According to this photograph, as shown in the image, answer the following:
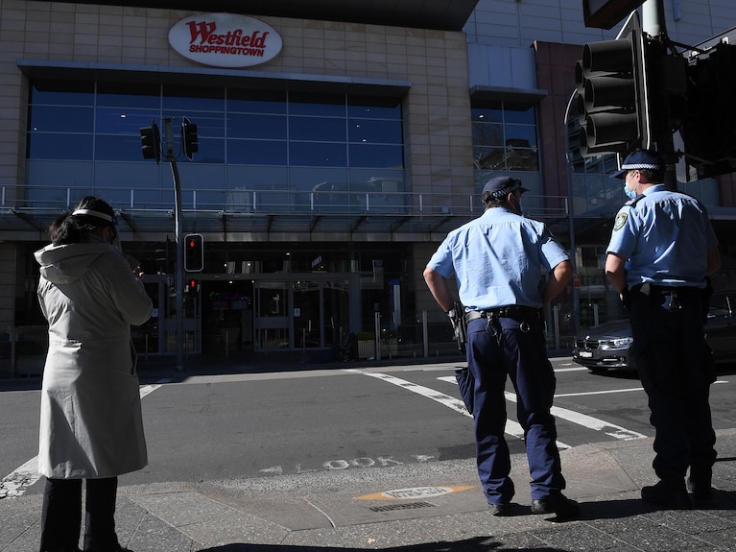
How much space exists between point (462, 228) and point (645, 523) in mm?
1927

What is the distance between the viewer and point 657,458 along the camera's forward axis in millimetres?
3245

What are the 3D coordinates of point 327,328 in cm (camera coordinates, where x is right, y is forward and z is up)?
(-161, 2273, -209)

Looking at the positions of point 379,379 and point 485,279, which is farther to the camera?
point 379,379

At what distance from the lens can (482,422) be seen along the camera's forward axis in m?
3.30

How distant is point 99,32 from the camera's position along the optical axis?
2047 centimetres

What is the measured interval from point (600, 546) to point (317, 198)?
64.6 feet

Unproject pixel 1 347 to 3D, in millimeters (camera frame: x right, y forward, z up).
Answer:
(-9776, 15054, -1893)

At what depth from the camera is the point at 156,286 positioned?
21.8 metres

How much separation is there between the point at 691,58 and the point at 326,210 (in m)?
17.7

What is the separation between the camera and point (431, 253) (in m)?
22.0

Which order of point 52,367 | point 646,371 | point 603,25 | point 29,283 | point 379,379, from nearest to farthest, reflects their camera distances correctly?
1. point 52,367
2. point 646,371
3. point 603,25
4. point 379,379
5. point 29,283

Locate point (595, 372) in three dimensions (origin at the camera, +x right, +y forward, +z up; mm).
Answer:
(4338, 11079, -1851)

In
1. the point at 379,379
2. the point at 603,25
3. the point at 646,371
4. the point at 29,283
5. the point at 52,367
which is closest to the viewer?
the point at 52,367

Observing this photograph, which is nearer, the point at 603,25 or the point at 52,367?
the point at 52,367

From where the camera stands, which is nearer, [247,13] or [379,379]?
[379,379]

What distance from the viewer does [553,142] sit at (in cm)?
2380

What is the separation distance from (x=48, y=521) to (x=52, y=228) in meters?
1.37

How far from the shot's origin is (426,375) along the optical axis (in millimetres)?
11872

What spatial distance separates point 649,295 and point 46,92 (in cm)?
2280

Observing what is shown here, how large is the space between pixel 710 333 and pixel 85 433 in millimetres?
10989

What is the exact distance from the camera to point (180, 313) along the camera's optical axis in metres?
16.0

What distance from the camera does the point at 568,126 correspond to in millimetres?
15860
